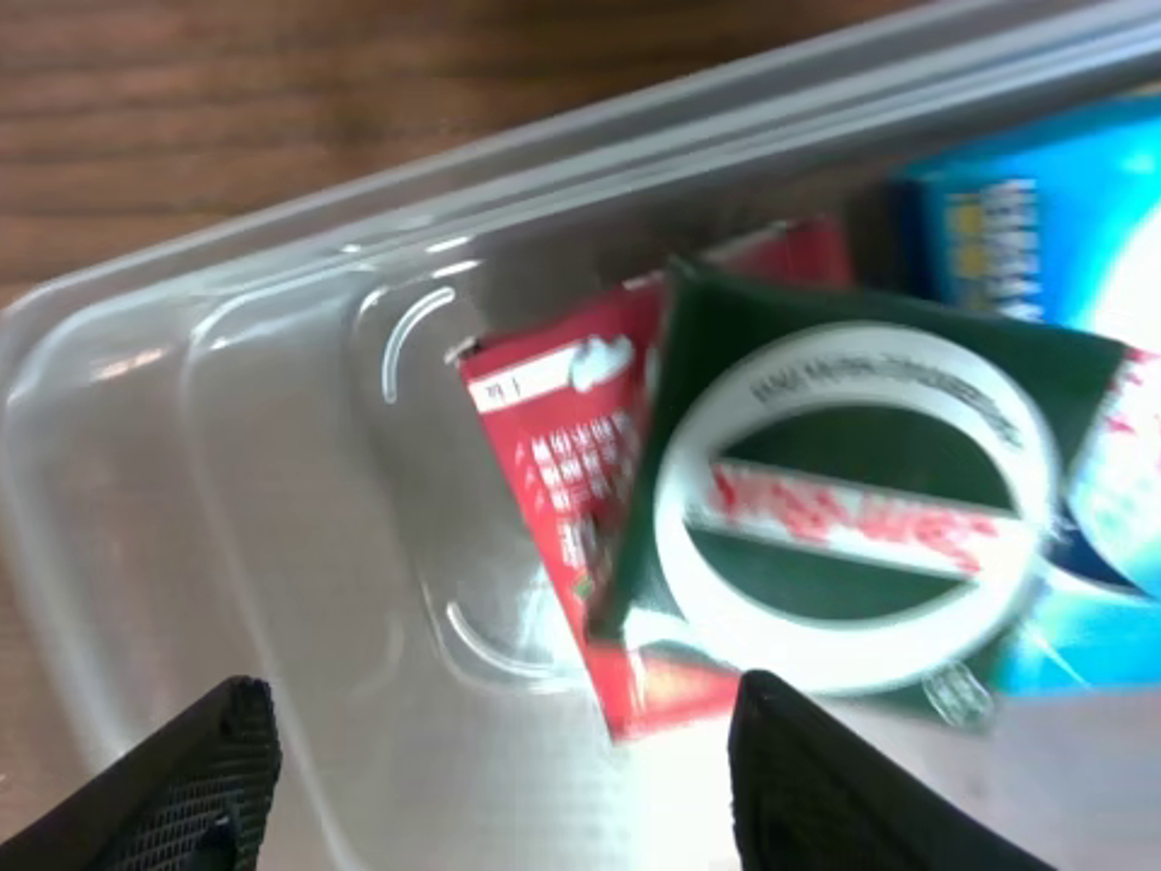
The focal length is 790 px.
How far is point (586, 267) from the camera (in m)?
0.173
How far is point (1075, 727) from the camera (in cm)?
18.2
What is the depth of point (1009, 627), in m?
0.115
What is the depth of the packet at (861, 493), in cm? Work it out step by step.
Actual size ~ 5.8 cm
Edges: (648, 444), (1046, 536)
Apparent size = sqrt((1046 - 648)**2 + (536 - 444)**2) = 408 px
Distance = focal length * actual size / apparent size = 790 * 5.8 / 408 = 11.2 cm
